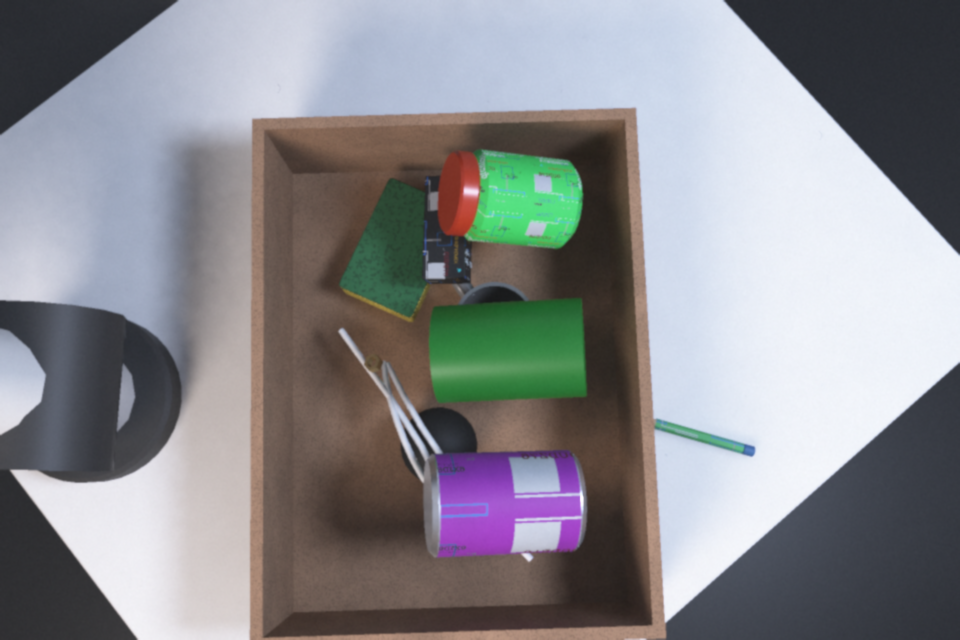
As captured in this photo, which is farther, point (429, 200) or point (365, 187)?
point (365, 187)

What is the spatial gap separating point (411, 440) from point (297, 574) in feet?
0.52

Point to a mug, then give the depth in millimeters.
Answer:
(508, 351), 680 millimeters

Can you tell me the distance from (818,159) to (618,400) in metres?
0.29

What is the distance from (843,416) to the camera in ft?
2.73

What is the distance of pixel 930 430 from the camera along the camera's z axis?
1565 mm

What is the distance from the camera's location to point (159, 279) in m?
0.85

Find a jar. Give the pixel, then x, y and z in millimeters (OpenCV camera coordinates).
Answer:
(509, 198), at (22, -89, 699)

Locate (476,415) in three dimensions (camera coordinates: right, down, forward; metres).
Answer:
(-0.003, 0.083, 0.827)

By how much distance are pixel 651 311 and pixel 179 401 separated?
41.8cm

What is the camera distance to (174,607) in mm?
807

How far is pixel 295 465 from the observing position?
0.82m

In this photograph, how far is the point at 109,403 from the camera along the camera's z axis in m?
0.71

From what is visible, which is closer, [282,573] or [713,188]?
[282,573]

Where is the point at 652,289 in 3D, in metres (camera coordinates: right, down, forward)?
(0.153, -0.027, 0.847)

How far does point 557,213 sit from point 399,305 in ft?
0.56

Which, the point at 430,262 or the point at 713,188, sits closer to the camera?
the point at 430,262

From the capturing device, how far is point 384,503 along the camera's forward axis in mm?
816

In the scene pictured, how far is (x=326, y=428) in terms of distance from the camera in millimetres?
826
